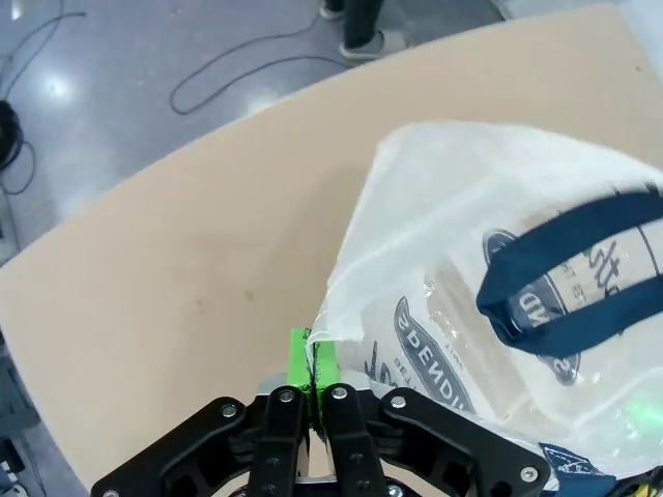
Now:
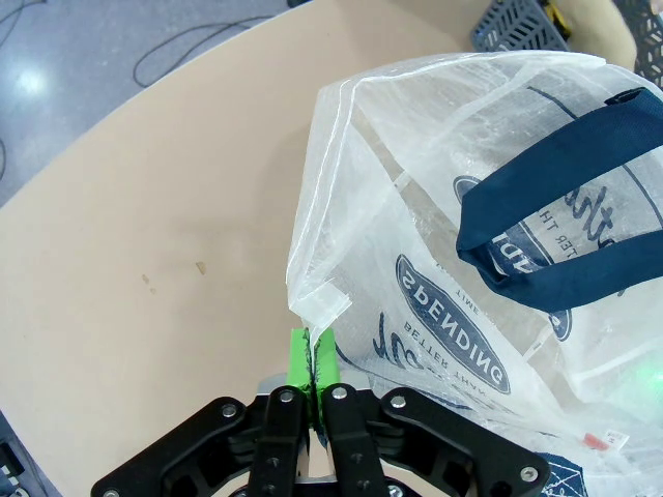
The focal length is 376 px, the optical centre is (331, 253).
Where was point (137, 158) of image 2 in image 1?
[199, 197]
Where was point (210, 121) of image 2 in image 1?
[267, 172]
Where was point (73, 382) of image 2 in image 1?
[118, 389]
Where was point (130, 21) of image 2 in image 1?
[167, 44]
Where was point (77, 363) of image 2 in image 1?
[125, 373]
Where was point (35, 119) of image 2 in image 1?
[68, 130]
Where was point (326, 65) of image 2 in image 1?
[370, 131]
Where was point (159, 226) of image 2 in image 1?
[216, 259]
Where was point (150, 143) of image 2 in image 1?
[212, 185]
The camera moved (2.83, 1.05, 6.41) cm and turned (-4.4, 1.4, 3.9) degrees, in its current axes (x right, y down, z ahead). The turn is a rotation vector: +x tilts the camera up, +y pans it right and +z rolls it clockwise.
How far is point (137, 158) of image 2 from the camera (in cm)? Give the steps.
In image 1: (199, 197)
Lens distortion: too large to triangulate
Depth ≈ 33.1 cm
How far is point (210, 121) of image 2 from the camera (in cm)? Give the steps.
In image 1: (267, 172)
Lens distortion: too large to triangulate
Depth ≈ 33.4 cm
